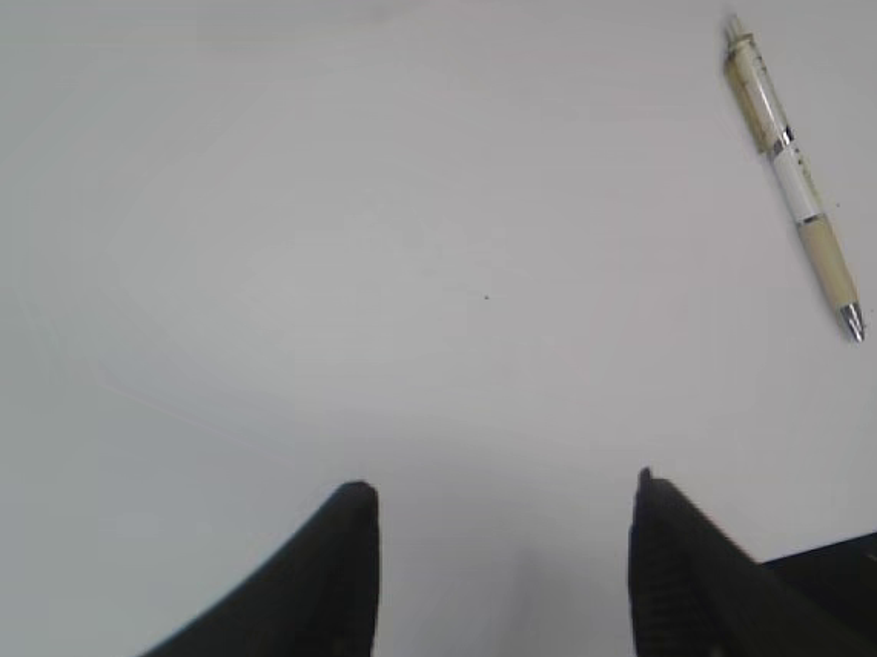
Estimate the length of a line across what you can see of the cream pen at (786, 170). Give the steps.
Real size ≈ 14.7 cm
Opposite edges: (726, 26), (858, 342)
Size in pixels = √((858 − 726)² + (342 − 26)²) = 342 px
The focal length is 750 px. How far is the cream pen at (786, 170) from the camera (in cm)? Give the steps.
Distance from the camera = focal length × real size / size in pixels = 750 × 14.7 / 342 = 32.2 cm
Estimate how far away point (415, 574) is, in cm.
30.1
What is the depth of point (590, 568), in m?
0.31
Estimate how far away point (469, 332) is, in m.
0.31
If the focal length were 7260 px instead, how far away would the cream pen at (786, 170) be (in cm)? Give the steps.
Distance from the camera = focal length × real size / size in pixels = 7260 × 14.7 / 342 = 312.1 cm
